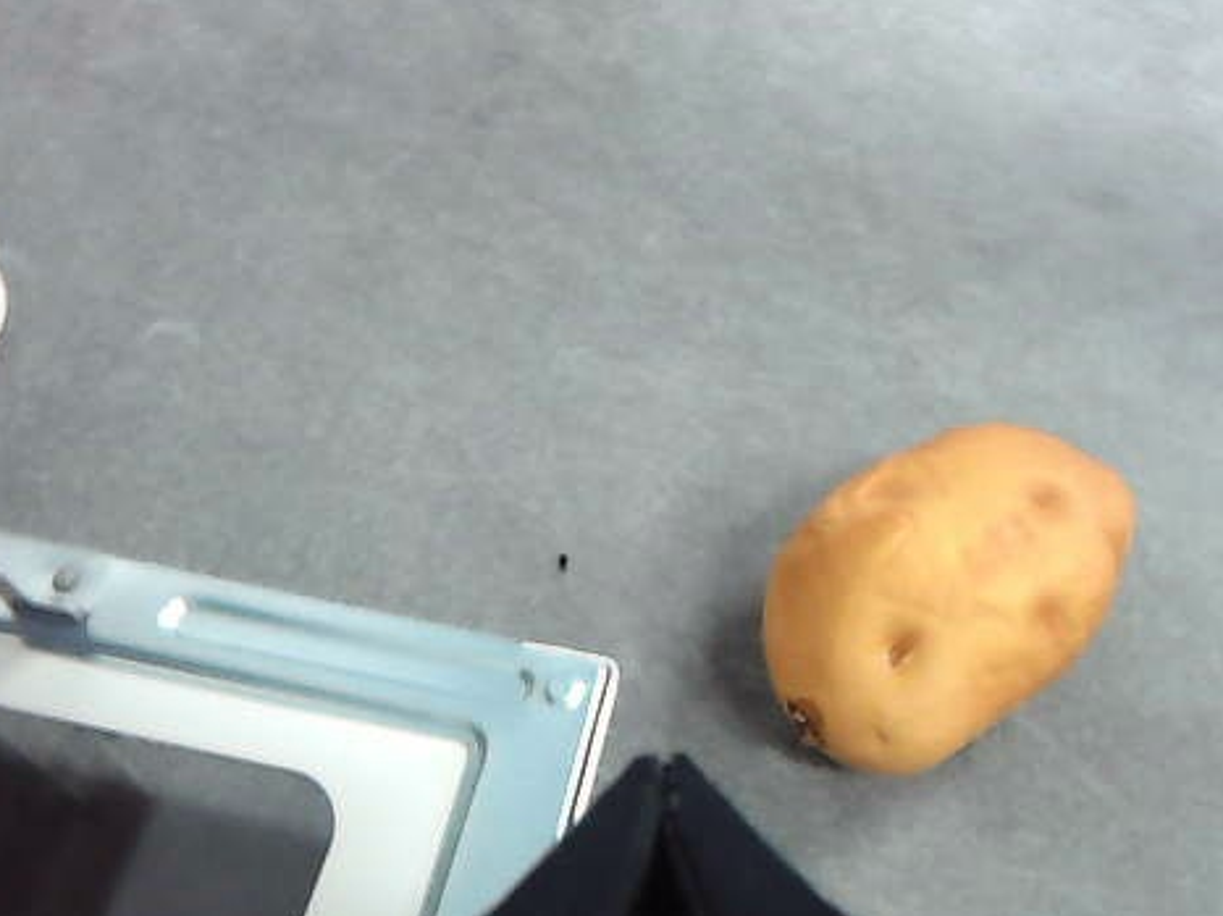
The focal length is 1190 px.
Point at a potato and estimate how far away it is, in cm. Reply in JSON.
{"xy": [948, 599], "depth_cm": 24.0}
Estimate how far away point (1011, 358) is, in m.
0.348
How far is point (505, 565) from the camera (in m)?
0.293
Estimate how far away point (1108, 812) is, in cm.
27.9
